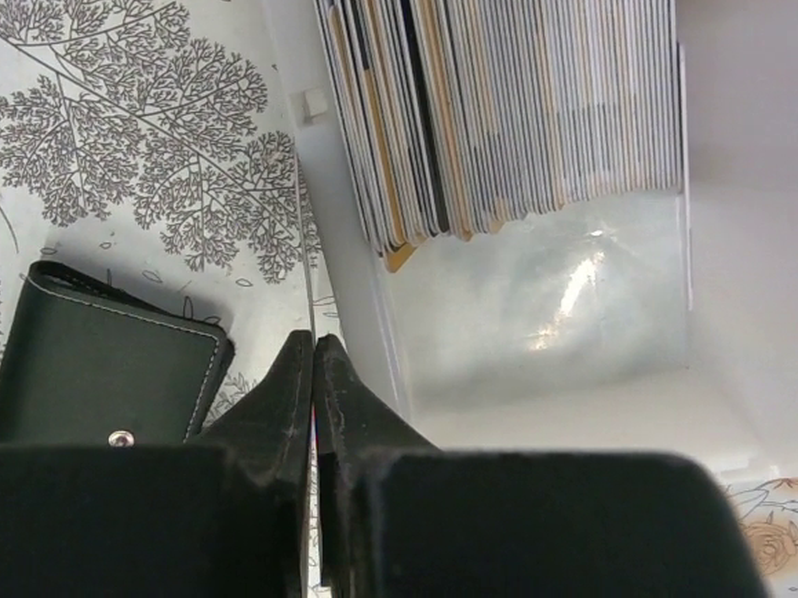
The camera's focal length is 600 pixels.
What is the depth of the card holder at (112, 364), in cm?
20.5
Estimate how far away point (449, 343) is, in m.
0.21
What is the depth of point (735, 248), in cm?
19.8
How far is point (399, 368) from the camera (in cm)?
21.6
